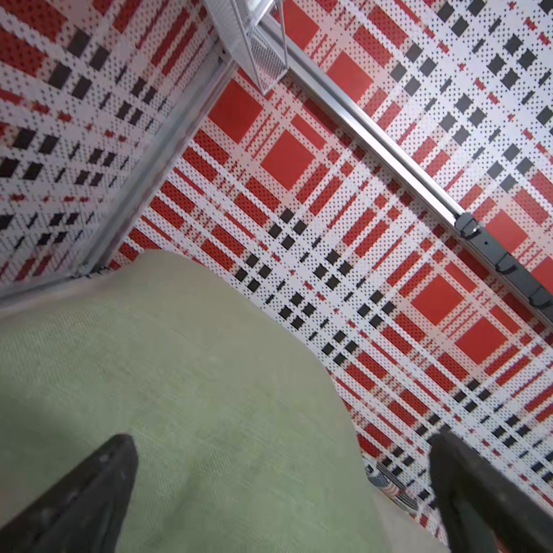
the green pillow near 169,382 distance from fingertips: 177 millimetres.
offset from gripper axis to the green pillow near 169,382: Left: 88 millimetres; down: 95 millimetres.
